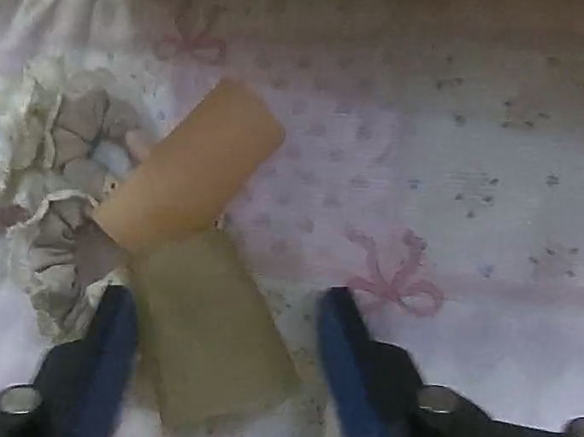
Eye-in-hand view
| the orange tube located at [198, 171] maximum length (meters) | 0.050 |
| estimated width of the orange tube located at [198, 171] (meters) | 0.023 |
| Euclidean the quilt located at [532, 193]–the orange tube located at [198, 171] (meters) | 0.080 |
